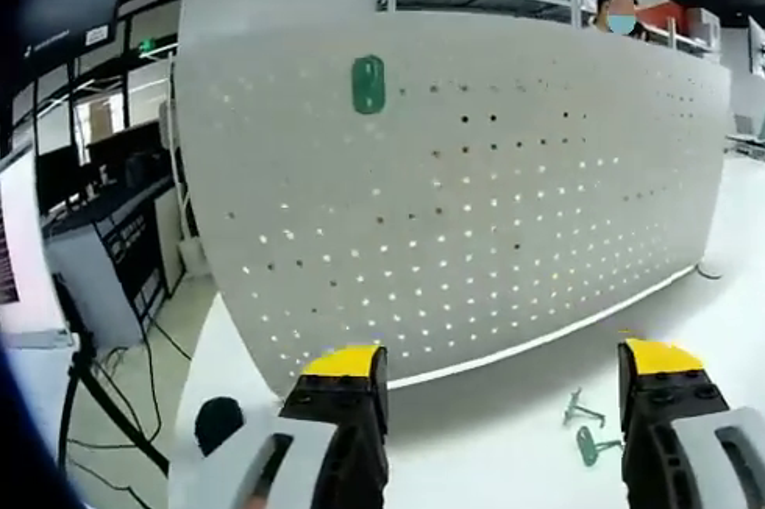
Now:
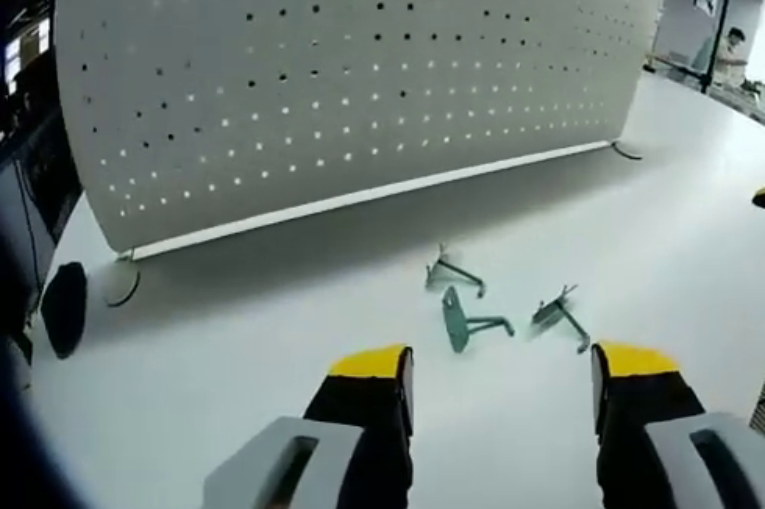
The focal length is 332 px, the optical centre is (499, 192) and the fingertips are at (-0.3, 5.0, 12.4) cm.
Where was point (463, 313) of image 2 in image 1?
[593, 442]
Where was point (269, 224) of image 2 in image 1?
[411, 384]
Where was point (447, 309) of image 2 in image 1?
[581, 441]
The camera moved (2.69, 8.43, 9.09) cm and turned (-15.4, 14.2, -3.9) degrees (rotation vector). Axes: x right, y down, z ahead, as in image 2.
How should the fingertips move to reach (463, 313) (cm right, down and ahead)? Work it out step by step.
Match in image 1: (593, 442)
Lens distortion: too large to triangulate
Depth ≈ 20.2 cm
Right of the camera ≈ -2.3 cm
Down from the camera ≈ 7.8 cm
From the fingertips = (right, down, depth) − fingertips = (-2.3, 7.8, 20.2) − (-0.3, 5.0, 12.4) = (-2.0, 2.8, 7.8) cm
Between the fingers? no
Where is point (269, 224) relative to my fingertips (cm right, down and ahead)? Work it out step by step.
Match in image 1: (411, 384)
Lens distortion: too large to triangulate
Depth ≈ 24.5 cm
Right of the camera ≈ -20.7 cm
Down from the camera ≈ 2.9 cm
From the fingertips = (right, down, depth) − fingertips = (-20.7, 2.9, 24.5) − (-0.3, 5.0, 12.4) = (-20.4, -2.1, 12.1) cm
Between the fingers? no
